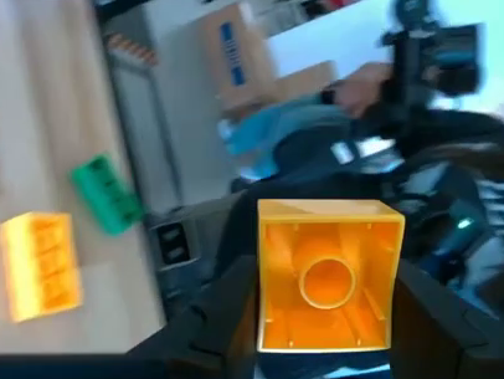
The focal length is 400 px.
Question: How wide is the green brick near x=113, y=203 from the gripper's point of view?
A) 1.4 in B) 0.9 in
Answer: A

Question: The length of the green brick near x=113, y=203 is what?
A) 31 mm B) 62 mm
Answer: B

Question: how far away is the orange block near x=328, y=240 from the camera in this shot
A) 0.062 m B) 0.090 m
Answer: B

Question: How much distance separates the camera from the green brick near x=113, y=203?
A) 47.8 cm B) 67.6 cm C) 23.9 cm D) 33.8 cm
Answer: D

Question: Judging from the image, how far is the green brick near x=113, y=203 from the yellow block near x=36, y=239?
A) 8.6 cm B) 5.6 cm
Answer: A

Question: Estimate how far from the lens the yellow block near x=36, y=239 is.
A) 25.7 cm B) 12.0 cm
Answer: A

